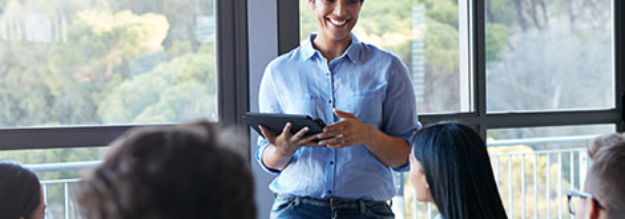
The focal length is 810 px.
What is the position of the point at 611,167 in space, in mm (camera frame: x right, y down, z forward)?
(600, 118, 1645)

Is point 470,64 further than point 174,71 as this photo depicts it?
Yes

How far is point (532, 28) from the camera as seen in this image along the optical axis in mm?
4138

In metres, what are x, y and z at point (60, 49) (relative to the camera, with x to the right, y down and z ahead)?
(-0.98, -0.23, 3.11)

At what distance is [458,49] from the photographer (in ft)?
13.0

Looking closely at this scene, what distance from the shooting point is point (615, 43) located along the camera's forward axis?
14.1ft

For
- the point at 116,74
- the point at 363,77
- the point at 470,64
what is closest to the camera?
the point at 363,77

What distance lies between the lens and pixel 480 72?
3963mm

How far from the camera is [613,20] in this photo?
169 inches

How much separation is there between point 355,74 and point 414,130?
10.5 inches

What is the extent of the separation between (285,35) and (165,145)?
245 cm

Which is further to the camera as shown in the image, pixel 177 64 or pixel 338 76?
pixel 177 64

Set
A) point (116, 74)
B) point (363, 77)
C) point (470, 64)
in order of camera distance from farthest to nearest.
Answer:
point (470, 64), point (116, 74), point (363, 77)

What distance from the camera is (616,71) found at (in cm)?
433

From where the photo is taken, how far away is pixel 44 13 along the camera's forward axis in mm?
3076

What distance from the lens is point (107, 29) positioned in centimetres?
320

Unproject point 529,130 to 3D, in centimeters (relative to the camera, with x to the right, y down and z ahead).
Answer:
(113, 11, 424)

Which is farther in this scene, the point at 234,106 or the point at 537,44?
the point at 537,44

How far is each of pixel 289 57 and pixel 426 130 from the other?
0.76m

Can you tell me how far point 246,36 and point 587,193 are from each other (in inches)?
77.2

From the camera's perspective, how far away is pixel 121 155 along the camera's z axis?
3.19ft

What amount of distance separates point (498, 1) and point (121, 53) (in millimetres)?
1896

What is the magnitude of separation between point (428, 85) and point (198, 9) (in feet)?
3.91
